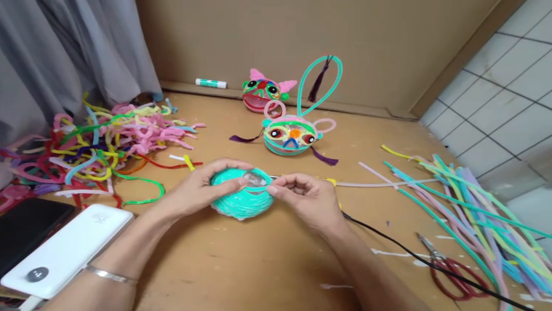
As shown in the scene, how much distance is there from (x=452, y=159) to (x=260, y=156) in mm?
482

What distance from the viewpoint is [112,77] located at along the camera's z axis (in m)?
0.44

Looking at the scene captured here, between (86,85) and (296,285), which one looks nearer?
(296,285)

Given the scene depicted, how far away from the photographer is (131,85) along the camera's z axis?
1.562 ft

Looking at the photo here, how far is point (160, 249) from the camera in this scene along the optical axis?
26.7 centimetres

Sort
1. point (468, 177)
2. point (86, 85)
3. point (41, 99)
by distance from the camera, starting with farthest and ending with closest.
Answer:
1. point (468, 177)
2. point (86, 85)
3. point (41, 99)

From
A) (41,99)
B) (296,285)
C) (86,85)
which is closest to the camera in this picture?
(296,285)

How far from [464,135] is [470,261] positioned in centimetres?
44.7

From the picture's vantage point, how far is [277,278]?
267 mm

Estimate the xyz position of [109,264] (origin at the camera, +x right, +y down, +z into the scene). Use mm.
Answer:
(-171, 147, 189)

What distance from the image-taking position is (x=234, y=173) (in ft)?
0.99

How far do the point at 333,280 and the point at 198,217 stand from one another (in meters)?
0.22

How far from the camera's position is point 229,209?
0.29 m

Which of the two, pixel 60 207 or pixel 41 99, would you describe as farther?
pixel 41 99

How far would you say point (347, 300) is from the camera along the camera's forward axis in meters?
0.26

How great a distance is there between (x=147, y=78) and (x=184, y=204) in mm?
520

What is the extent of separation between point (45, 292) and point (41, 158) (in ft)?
0.86

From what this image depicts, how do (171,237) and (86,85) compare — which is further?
(86,85)

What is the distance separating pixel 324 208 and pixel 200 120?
46.5 cm

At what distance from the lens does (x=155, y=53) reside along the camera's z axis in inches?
31.59

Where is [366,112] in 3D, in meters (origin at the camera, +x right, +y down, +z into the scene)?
(0.281, -0.169, 0.829)

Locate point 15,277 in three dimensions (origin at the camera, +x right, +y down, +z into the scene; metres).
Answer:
(-0.279, 0.170, 0.177)

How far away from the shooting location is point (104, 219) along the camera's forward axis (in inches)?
10.41
